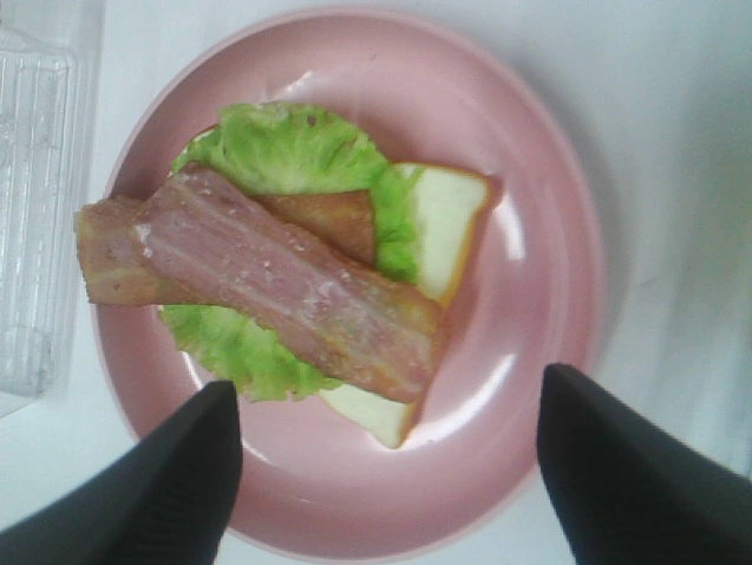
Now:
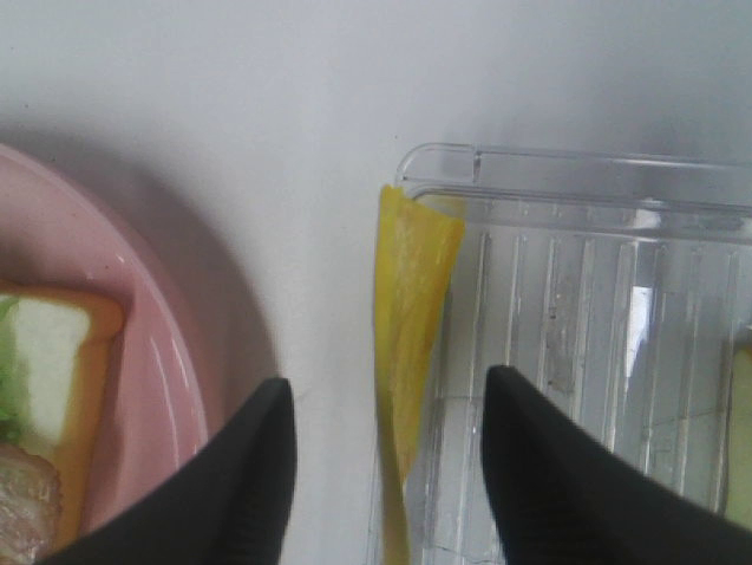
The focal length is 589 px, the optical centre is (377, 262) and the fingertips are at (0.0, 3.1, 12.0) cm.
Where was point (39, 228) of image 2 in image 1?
[425, 114]
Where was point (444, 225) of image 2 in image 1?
out of view
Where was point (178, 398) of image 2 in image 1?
[539, 270]
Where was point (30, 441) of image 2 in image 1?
[422, 288]
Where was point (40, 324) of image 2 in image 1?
[442, 191]
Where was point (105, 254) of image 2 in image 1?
[487, 140]
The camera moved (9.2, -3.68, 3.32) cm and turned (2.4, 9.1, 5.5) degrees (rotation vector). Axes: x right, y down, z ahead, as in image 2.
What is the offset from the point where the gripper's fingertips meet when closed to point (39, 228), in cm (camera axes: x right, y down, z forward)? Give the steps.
In image 1: (425, 114)
Lens distortion: small
Without the rotation = (425, 114) rotated by (-2.4, -9.1, -5.5) degrees = (318, 140)
Disparity in x = 318 - 39 = 279 px
Pixels from centre = 318 - 377 = -59 px
Depth = (focal length · move right - pixels from centre · move ahead) / disparity = (589 · 9.2 - (-59) · 3.32) / 279 = (5418.8 - (-195.88)) / 279 = 5614.68 / 279 = 20.1 cm
Right of the camera = (x - centre x) · depth / focal length = (39 - 377) · 20.1 / 589 = -11.5 cm
Down from the camera = (y - centre y) · depth / focal length = (228 - 262) · 20.1 / 589 = -1.2 cm
From the fingertips = (right, down, depth) - fingertips = (-11.5, -1.2, 20.1) - (0.0, 3.1, 12.0) = (-11.5, -4.3, 8.1) cm
If I closed now, would that point be between the fingertips? no
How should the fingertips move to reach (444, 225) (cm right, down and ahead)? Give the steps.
In image 1: out of view, so can't triangulate
Depth by eye ≈ 17.9 cm
Right of the camera = (x - centre x) · depth / focal length = (444 - 377) · 17.9 / 589 = 2.0 cm
Down from the camera = (y - centre y) · depth / focal length = (225 - 262) · 17.9 / 589 = -1.1 cm
From the fingertips = (right, down, depth) - fingertips = (2.0, -1.1, 17.9) - (0.0, 3.1, 12.0) = (2.0, -4.2, 5.9) cm
If I closed now, would that point be between the fingertips? no
